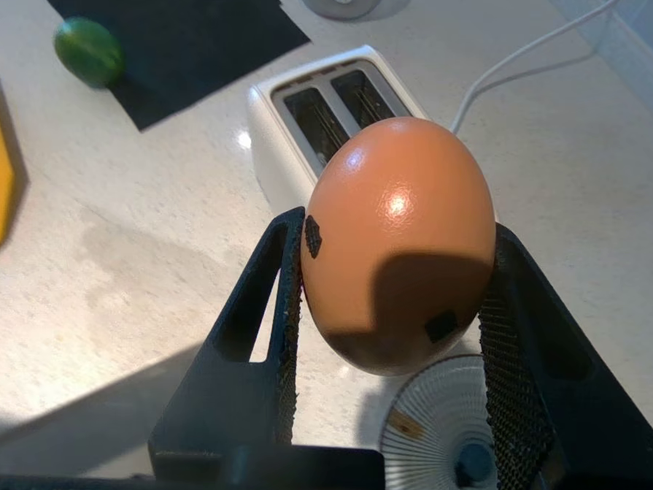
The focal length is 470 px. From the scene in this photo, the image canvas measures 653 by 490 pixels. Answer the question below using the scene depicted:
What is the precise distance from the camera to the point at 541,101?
0.595 m

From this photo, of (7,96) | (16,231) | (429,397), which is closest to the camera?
(429,397)

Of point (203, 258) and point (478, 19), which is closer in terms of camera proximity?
point (203, 258)

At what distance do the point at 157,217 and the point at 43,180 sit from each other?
13.3cm

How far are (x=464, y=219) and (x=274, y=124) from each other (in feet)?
0.981

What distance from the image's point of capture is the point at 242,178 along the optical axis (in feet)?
1.726

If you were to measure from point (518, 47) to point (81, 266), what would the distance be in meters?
0.603

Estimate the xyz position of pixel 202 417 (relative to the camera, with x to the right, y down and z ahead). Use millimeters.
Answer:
(-17, 24, 66)

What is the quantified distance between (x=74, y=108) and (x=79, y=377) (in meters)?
0.313

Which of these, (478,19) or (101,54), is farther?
(478,19)

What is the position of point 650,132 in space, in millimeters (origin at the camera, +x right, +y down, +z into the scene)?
(414, -144, 583)

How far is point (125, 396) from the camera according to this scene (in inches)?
17.17

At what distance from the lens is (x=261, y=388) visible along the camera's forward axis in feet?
0.233

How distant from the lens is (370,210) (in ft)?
0.266

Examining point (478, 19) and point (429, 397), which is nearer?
point (429, 397)

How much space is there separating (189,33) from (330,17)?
0.185 meters

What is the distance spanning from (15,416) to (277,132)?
1.098 ft

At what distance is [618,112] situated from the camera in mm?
594

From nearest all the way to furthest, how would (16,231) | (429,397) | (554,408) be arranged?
1. (554,408)
2. (429,397)
3. (16,231)

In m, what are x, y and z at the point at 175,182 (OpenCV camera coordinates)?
(-0.163, -0.067, 0.519)

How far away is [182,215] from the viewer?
503 millimetres

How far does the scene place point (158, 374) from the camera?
442mm

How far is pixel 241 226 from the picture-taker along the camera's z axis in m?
0.501
